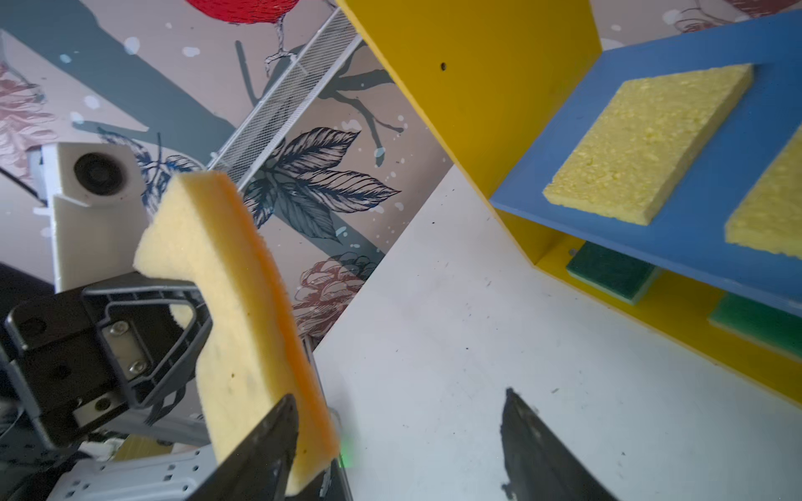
Query: How far is the blue board located at column 683, row 244 from my fingertips? (in millimeters) A rough figure will do. Tell me briefly.
Result: Roughly 195 millimetres.
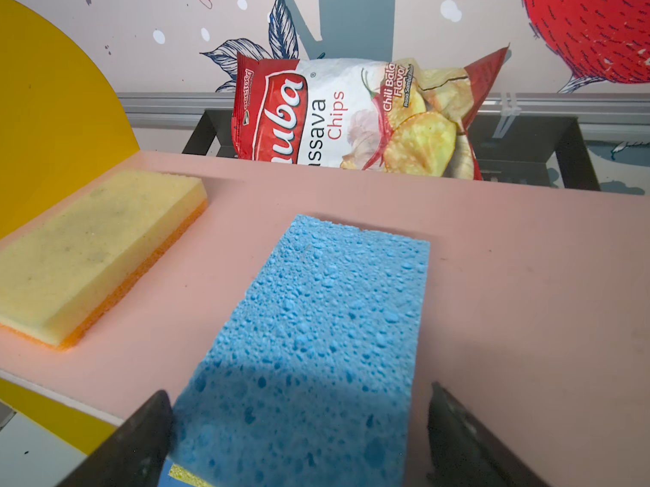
Query: How far is the blue sponge located at column 291, row 408 from my fingertips? (in millimeters) A rough figure will do. Tell me briefly.
Result: Roughly 4 millimetres.
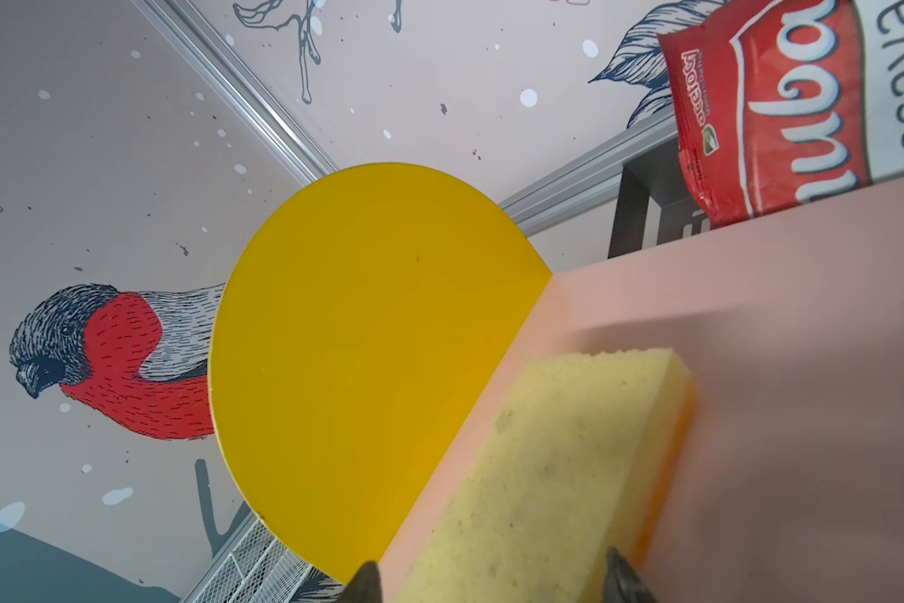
Query: How far is the pink top board located at column 874, row 569 from my fingertips? (in millimeters) A rough figure will do. Tell me briefly.
Result: Roughly 78 millimetres.
